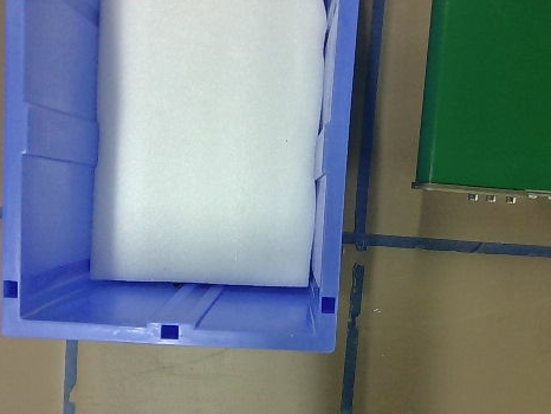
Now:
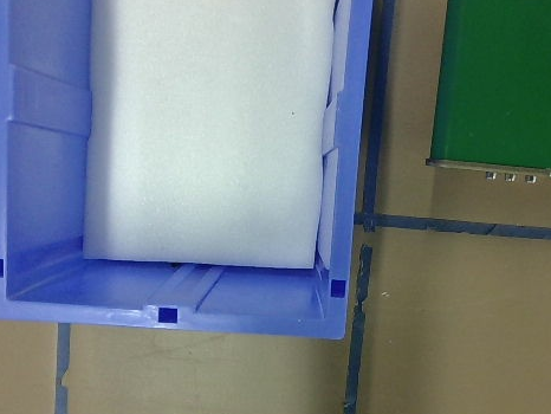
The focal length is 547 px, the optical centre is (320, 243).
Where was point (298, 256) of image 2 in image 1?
[293, 274]
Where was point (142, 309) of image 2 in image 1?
[146, 326]
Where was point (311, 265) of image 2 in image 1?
[306, 283]
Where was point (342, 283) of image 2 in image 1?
[332, 300]
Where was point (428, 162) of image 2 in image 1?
[414, 185]
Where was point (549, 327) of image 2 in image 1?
[535, 340]
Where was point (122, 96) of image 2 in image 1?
[127, 127]
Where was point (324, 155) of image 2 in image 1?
[316, 180]
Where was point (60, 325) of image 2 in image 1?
[69, 344]
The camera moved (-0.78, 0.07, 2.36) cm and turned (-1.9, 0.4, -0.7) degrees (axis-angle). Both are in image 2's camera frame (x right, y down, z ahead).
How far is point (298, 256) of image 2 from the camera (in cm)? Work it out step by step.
Same point in image 1: (293, 274)
Lens distortion: small
With the camera's turn undone = (293, 274) rotated by (1.9, -0.4, 0.7) degrees = (289, 255)
Shift in x = 289 − 298 = -9 px, too small to triangulate
Depth ≈ 41.2 cm
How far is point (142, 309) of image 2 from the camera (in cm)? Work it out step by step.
Same point in image 1: (146, 326)
Lens distortion: small
With the camera's turn undone = (146, 326) rotated by (1.9, -0.4, 0.7) degrees = (142, 306)
Shift in y = 306 − 309 = -3 px, too small to triangulate
Depth ≈ 31.2 cm
